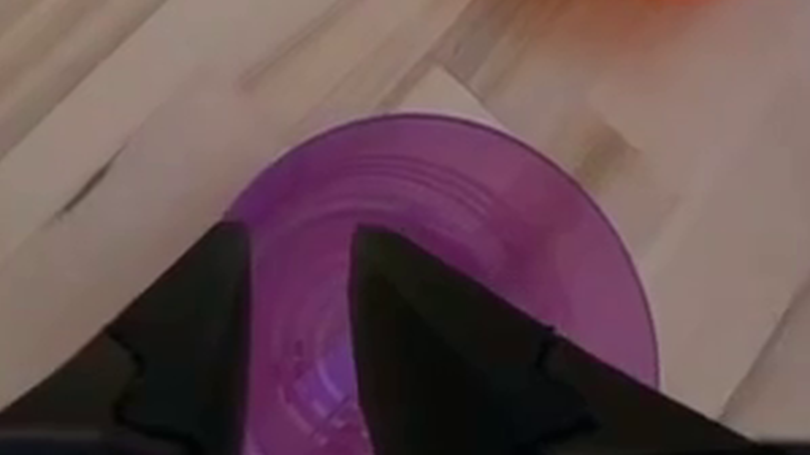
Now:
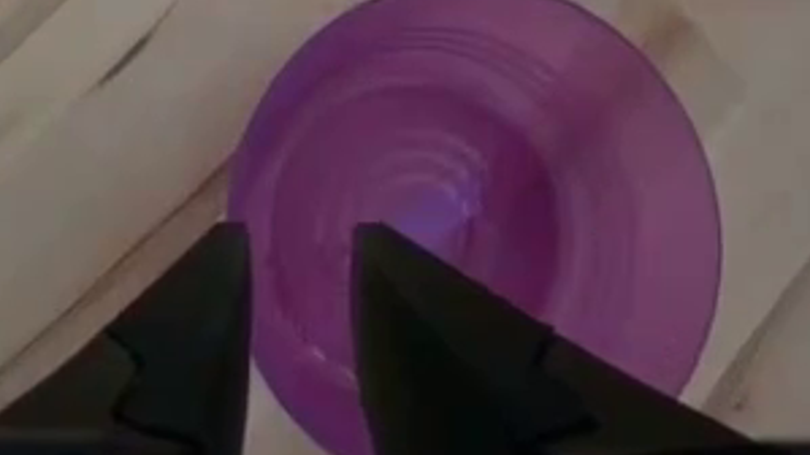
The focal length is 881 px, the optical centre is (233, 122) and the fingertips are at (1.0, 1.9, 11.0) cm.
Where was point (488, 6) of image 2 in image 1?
[433, 137]
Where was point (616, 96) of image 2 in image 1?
[551, 216]
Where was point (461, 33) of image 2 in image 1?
[408, 160]
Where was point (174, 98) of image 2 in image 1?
[133, 226]
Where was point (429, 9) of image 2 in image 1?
[378, 139]
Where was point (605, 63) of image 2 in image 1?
[540, 187]
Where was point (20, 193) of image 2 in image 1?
out of view
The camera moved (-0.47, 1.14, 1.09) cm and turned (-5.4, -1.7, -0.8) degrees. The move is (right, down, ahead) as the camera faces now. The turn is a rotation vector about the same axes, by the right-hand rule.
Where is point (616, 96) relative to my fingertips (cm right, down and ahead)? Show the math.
Match in image 1: (551, 216)
Lens distortion: small
With the camera's turn undone = (551, 216) rotated by (5.4, 1.7, 0.8) degrees = (578, 138)
Parallax in y = 138 - 96 = 42 px
Pixels from centre = 138 - 122 = 16 px
Depth = (focal length × move down - pixels from centre × move ahead) / parallax = (881 × 1.14 - 16 × 1.09) / 42 = (1004.34 - 17.44) / 42 = 986.9 / 42 = 23.5 cm
Right of the camera = (x - centre x) × depth / focal length = (616 - 233) × 23.5 / 881 = 10.2 cm
Down from the camera = (y - centre y) × depth / focal length = (96 - 122) × 23.5 / 881 = -0.7 cm
From the fingertips = (right, down, depth) - fingertips = (10.2, -0.7, 23.5) - (1.0, 1.9, 11.0) = (9.2, -2.6, 12.5) cm
Would the fingertips close on that exact spot? no
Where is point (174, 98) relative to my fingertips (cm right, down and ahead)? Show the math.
Match in image 1: (133, 226)
Lens distortion: small
With the camera's turn undone = (133, 226) rotated by (5.4, 1.7, 0.8) degrees = (159, 141)
Parallax in y = 141 - 98 = 43 px
Pixels from centre = 141 - 122 = 19 px
Depth = (focal length × move down - pixels from centre × move ahead) / parallax = (881 × 1.14 - 19 × 1.09) / 43 = (1004.34 - 20.71) / 43 = 983.63 / 43 = 22.9 cm
Right of the camera = (x - centre x) × depth / focal length = (174 - 233) × 22.9 / 881 = -1.5 cm
Down from the camera = (y - centre y) × depth / focal length = (98 - 122) × 22.9 / 881 = -0.6 cm
From the fingertips = (right, down, depth) - fingertips = (-1.5, -0.6, 22.9) - (1.0, 1.9, 11.0) = (-2.5, -2.5, 11.9) cm
Would the fingertips close on that exact spot? no
